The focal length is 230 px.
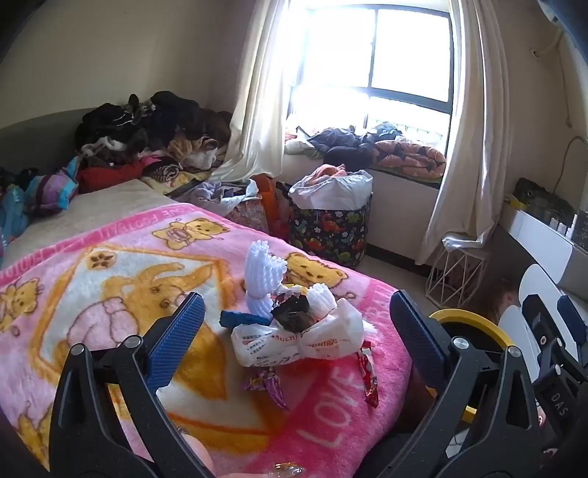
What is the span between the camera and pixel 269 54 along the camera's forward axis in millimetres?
1426

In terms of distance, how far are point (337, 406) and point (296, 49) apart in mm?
2997

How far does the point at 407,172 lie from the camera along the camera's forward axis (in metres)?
1.375

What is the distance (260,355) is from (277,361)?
2.2 centimetres

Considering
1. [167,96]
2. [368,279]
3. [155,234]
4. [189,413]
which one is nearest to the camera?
[189,413]

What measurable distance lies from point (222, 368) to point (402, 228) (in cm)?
153.1

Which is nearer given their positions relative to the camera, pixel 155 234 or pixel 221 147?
pixel 155 234

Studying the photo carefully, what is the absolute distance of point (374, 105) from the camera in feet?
6.407

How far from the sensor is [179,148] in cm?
143.4

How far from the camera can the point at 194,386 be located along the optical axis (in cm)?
21.4

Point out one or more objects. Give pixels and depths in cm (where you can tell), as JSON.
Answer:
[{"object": "dark wrapper", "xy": [294, 313], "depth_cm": 26.3}, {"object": "crumpled white printed bag", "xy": [298, 342], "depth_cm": 24.3}, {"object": "dinosaur-print basket", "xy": [331, 228], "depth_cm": 129.0}, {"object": "pink blanket", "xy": [92, 294]}, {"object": "white wire stool", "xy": [456, 272]}, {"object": "purple wrapper", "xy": [266, 384], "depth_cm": 21.0}]

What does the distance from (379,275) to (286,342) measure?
52.99 inches

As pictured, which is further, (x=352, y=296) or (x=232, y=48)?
(x=232, y=48)

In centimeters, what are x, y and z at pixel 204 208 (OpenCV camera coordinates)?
(-55.3, -16.2, 133.2)

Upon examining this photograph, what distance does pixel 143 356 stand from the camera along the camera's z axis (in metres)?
0.059

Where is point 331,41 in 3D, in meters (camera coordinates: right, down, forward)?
(0.445, -2.250, 1.899)

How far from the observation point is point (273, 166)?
1.794 m

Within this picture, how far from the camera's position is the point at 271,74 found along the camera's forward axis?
1.516 meters
